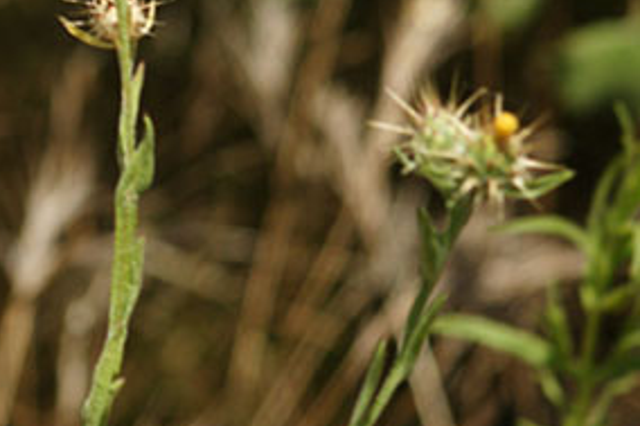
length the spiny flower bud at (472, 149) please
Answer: 2.7 centimeters
